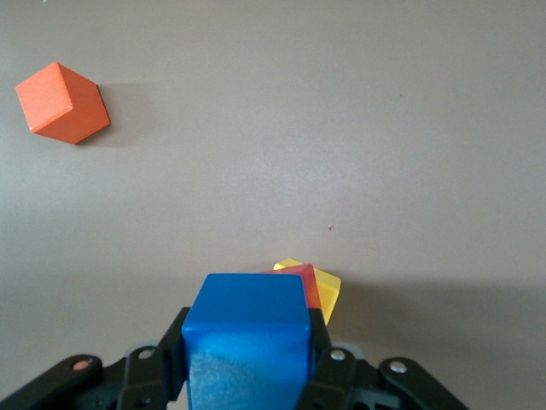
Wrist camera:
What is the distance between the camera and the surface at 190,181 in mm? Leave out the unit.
314
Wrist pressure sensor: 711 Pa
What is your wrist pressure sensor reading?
My wrist pressure sensor reads 711 Pa.
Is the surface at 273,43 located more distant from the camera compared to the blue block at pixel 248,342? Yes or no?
yes
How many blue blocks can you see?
One
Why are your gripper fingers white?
They aren't white; they're black.
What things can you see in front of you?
Several coloured blocks and black gripper fingers
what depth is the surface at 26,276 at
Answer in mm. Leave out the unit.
351
